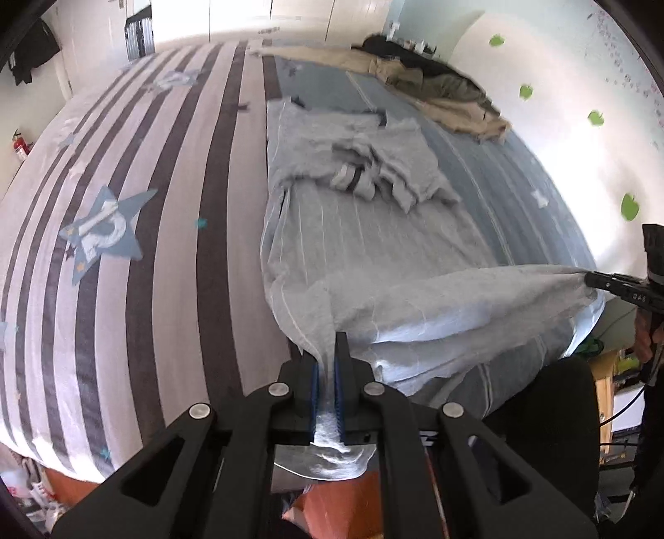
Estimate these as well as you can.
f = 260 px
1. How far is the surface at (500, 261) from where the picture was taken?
roughly 0.412 metres
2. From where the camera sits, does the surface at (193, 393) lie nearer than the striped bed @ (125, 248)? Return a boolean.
true
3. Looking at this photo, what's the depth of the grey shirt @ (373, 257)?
roughly 0.347 metres
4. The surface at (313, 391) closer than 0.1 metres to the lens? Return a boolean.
true
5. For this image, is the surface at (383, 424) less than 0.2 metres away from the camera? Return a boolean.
true
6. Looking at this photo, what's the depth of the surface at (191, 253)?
roughly 0.299 metres
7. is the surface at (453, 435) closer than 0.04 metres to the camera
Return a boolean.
false
